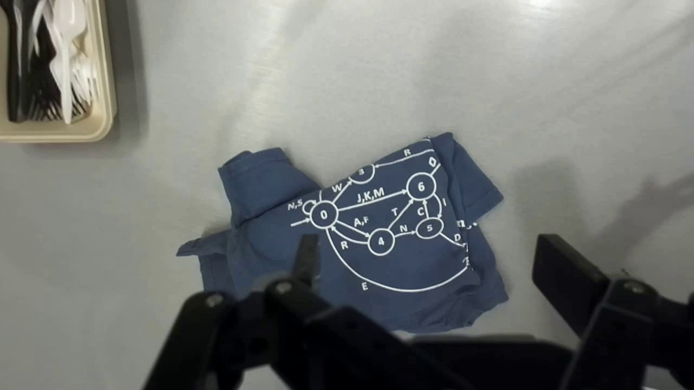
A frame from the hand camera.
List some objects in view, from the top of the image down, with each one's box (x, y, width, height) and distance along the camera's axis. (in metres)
beige plastic tray: [0, 0, 117, 143]; 0.429 m
blue t-shirt: [178, 133, 329, 200]; 0.402 m

